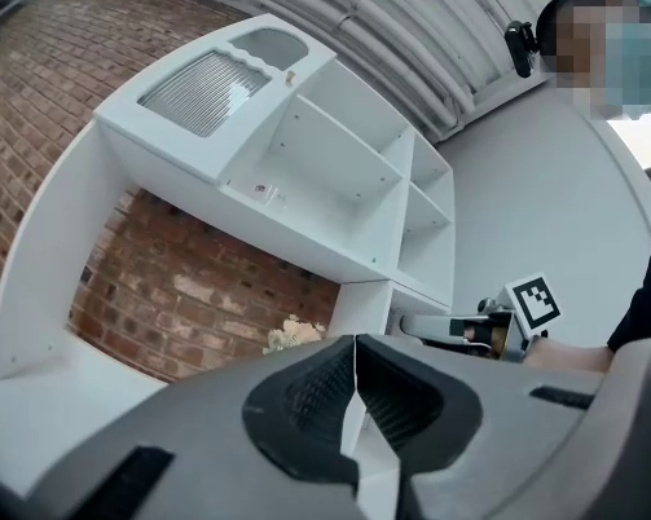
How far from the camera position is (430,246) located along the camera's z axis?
704 millimetres

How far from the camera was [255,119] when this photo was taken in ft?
1.045

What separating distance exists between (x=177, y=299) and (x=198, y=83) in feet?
1.760

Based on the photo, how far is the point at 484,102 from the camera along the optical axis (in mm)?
861

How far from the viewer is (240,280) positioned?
0.585 m

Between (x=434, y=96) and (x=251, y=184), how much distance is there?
4.110 feet

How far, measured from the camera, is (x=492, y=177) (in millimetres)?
856

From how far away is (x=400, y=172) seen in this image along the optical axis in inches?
21.30

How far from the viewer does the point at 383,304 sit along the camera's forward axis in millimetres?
441

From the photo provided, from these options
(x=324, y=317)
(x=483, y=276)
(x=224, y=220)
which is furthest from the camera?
(x=483, y=276)

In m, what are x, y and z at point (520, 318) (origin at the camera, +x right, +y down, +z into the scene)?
(0.196, 0.067, 0.141)

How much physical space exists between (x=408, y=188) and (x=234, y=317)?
658mm

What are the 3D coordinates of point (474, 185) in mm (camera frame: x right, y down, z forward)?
(928, -458, 961)

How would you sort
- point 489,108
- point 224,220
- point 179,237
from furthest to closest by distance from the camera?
point 489,108 → point 179,237 → point 224,220

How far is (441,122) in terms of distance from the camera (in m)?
1.029

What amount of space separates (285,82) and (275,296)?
1.982ft

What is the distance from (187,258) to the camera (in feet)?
1.712

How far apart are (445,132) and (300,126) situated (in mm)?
1234

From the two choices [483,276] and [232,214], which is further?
[483,276]

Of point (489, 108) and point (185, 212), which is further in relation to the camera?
point (489, 108)

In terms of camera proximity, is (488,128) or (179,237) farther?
(488,128)

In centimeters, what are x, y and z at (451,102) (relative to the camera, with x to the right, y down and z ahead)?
(95.0, -122.0, 104.3)

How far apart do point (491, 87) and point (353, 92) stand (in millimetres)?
1310
